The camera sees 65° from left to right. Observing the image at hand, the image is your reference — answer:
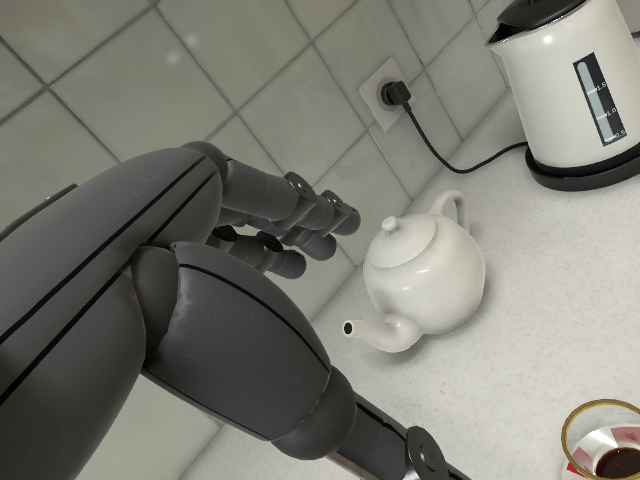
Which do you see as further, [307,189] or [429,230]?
[429,230]

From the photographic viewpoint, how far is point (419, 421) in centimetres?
52.7

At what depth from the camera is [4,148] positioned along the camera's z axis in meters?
0.52

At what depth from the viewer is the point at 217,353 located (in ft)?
0.26

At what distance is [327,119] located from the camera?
0.73 meters

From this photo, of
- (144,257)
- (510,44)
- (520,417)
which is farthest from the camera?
(510,44)

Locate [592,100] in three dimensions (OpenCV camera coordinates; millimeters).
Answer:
(309, -158, 567)

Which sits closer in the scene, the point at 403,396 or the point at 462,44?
the point at 403,396

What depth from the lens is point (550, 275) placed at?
1.859ft

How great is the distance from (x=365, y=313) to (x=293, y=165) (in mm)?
232

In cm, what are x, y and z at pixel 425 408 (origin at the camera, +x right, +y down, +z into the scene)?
(11.3, 18.0, 53.4)

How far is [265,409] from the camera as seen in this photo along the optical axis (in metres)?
0.09

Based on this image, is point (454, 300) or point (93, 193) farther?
point (454, 300)

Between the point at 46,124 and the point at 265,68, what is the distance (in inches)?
10.83

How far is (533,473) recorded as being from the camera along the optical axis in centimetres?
42.6

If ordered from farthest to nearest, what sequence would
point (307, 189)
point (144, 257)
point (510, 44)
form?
point (510, 44) > point (307, 189) > point (144, 257)

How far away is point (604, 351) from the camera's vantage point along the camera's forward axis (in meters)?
0.47

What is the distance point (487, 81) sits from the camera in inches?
35.34

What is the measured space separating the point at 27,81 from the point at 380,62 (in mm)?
477

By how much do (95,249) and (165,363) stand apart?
0.067 ft

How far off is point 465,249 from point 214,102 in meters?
0.36

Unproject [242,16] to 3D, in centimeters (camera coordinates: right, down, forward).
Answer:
(-9.9, -28.4, 63.6)
